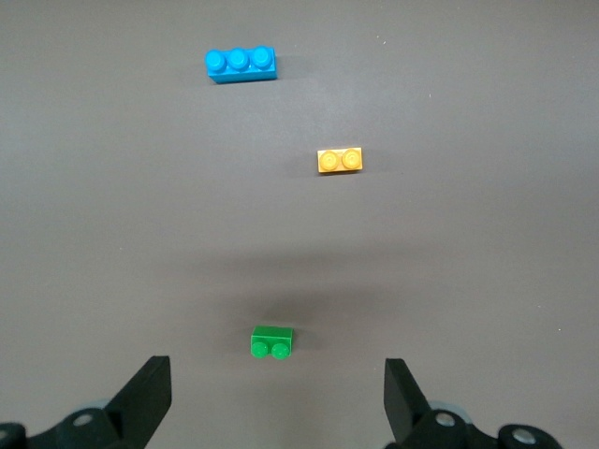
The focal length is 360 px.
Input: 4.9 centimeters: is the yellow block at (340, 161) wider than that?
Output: No
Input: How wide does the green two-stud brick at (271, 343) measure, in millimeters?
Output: 46 millimeters
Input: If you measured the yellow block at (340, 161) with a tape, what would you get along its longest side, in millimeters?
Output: 64 millimeters
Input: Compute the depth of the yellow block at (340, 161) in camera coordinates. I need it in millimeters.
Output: 519 millimeters
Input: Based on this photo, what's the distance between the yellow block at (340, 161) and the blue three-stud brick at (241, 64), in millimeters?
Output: 189 millimeters
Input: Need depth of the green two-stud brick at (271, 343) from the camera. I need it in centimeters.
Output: 57.0 centimeters
